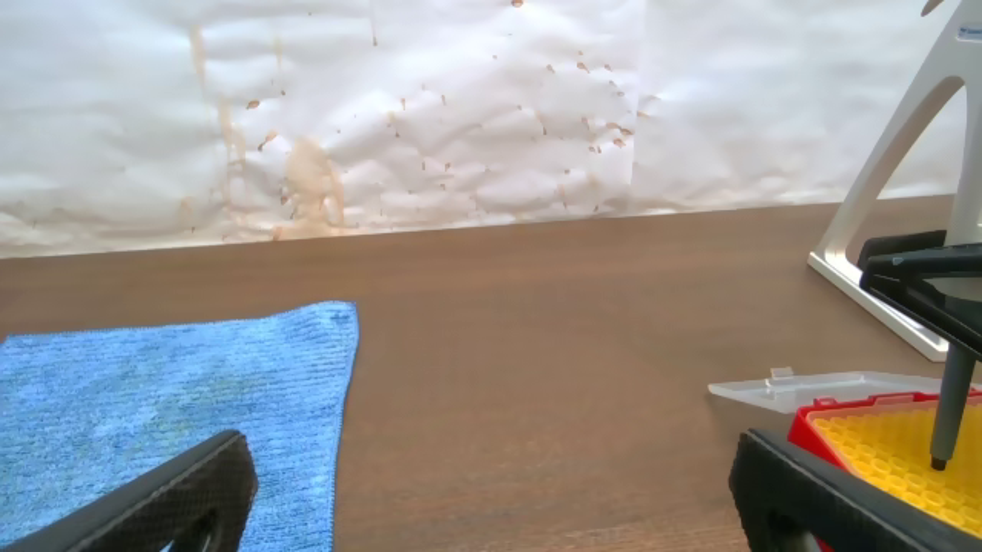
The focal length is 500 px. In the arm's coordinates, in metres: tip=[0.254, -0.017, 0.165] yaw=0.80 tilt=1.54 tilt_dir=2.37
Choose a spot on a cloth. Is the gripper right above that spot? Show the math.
Cloth: at (171, 405)
Spot straight below the gripper: below the picture
Error right in the picture ≈ -0.234 m
Error up in the picture ≈ 0.181 m
Picture right, in the arm's axes = (cos(yaw), sin(yaw)) = (cos(0.80), sin(0.80)) = (0.697, 0.717)
Picture up, in the arm's axes = (-sin(yaw), cos(yaw)) = (-0.717, 0.697)
Move = error right × picture right + error up × picture up = -0.234 × (0.697, 0.717) + 0.181 × (-0.717, 0.697) = (-0.293, -0.042) m
Goal = tip + move = (0.254, -0.017) + (-0.293, -0.042) = (-0.039, -0.059) m
Length of the move = √((-0.293)² + (-0.042)²) = 0.296 m
Lined up (within 0.02 m)? 0.296 ≥ 0.02, so no
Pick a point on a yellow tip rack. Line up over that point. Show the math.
Yellow tip rack: at (883, 442)
Spot straight below the gripper: below the picture
Error right in the picture ≈ 0.190 m
Error up in the picture ≈ 0.120 m
Picture right, in the arm's axes = (cos(yaw), sin(yaw)) = (cos(0.80), sin(0.80)) = (0.697, 0.717)
Picture up, in the arm's axes = (-sin(yaw), cos(yaw)) = (-0.717, 0.697)
Move = error right × picture right + error up × picture up = 0.190 × (0.697, 0.717) + 0.120 × (-0.717, 0.697) = (0.046, 0.220) m
Goal = tip + move = (0.254, -0.017) + (0.046, 0.220) = (0.300, 0.203) m
Length of the move = √(0.046² + 0.220²) = 0.225 m
Already lined up (within 0.02 m)? 0.225 ≥ 0.02, so no
